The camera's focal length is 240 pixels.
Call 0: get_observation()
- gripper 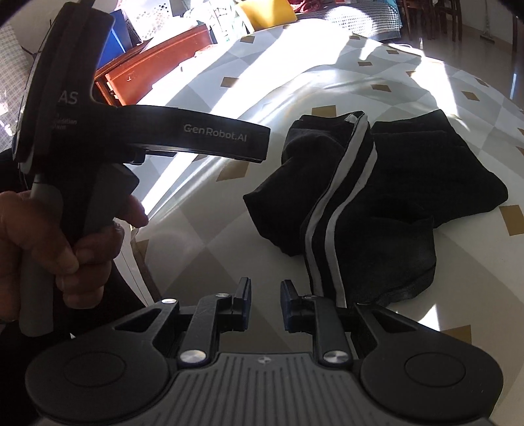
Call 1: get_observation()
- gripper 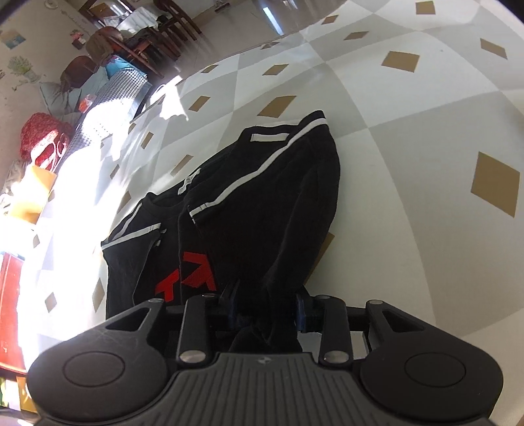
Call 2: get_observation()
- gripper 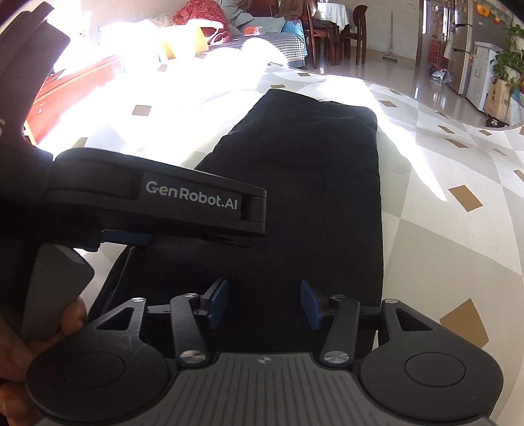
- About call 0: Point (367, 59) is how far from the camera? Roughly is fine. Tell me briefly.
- Roughly 58 cm from the viewpoint.
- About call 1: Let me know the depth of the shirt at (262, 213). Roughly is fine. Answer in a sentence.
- That's 18 cm.
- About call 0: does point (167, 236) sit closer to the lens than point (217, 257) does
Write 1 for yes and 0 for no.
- 0
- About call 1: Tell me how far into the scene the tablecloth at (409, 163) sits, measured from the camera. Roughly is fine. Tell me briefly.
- Depth: 17 cm.
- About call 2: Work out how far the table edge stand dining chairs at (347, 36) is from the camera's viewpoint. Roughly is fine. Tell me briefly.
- Close to 207 cm.
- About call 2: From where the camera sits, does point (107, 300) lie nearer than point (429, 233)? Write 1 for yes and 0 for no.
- 1
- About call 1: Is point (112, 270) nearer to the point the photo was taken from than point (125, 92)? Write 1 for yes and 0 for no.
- 1
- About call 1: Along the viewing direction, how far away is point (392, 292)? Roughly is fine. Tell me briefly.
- Approximately 14 cm.
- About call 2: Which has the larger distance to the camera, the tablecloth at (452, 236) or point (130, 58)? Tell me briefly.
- Farther: point (130, 58)
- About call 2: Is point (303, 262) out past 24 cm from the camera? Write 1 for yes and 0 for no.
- 0
